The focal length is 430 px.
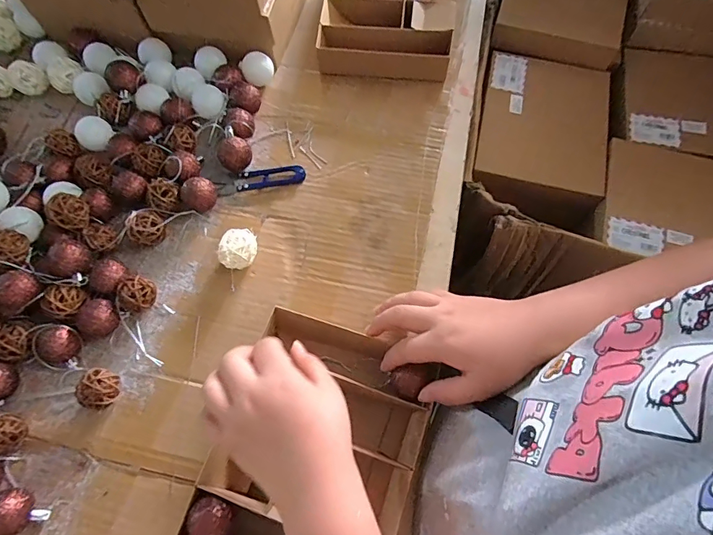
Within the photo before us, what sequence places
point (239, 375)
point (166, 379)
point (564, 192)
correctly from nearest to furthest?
point (239, 375)
point (166, 379)
point (564, 192)

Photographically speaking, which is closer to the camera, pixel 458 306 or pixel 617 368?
pixel 617 368

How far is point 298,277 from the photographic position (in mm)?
459

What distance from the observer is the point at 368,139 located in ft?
1.728

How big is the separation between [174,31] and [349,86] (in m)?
0.230

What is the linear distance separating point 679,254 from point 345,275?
29.8 centimetres

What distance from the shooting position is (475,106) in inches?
21.90

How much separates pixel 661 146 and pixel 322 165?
43.9 centimetres

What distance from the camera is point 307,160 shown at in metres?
0.513

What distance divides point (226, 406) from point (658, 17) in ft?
2.345

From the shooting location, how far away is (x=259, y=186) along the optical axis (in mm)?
499

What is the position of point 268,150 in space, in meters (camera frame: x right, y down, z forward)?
(-0.106, -0.141, 0.521)

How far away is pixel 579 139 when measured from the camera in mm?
566

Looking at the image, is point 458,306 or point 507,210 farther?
point 507,210

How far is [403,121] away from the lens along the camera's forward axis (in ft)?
1.766

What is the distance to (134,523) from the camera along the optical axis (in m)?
0.378

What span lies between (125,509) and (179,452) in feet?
0.204

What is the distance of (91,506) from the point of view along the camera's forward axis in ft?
1.261

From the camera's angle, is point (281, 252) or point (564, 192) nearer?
point (281, 252)

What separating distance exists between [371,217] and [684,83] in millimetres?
533

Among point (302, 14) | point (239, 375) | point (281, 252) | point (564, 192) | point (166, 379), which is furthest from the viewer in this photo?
point (302, 14)

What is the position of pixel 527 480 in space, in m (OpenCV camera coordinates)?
(0.100, 0.124, 0.252)

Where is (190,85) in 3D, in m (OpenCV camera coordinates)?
(-0.202, -0.220, 0.523)
